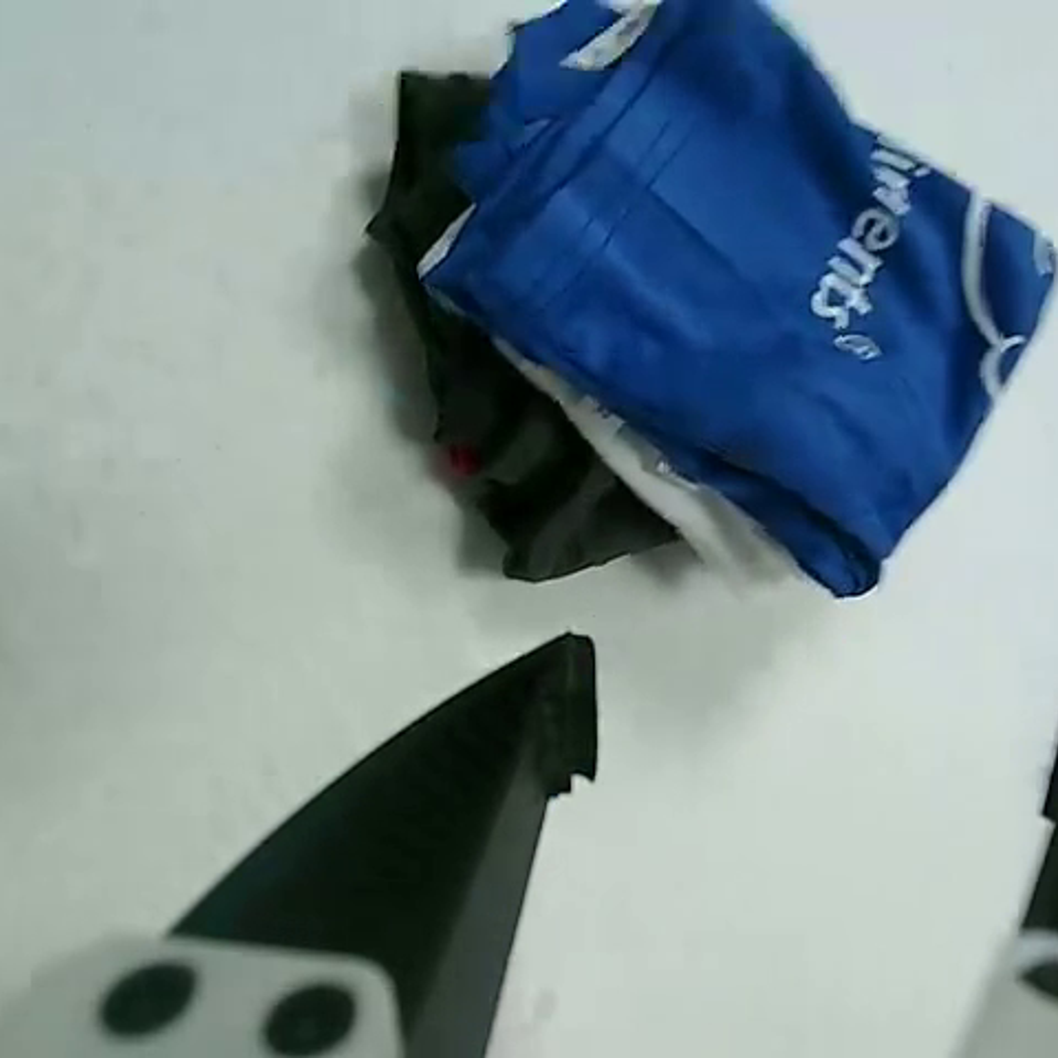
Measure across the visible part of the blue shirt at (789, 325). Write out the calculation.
Physical size ≈ 18.1 cm
Opposite edges: (492, 80), (960, 466)
Size in the image = √((960 − 492)² + (466 − 80)²) = 607 px
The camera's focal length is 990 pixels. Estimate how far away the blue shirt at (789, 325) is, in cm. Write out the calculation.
Depth = focal length × physical size / size in the image = 990 × 18.1 / 607 = 29.5 cm
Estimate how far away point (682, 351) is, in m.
0.271
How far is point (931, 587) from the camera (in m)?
0.365
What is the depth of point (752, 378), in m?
0.272
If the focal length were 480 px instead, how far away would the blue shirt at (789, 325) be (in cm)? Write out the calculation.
Depth = focal length × physical size / size in the image = 480 × 18.1 / 607 = 14.3 cm
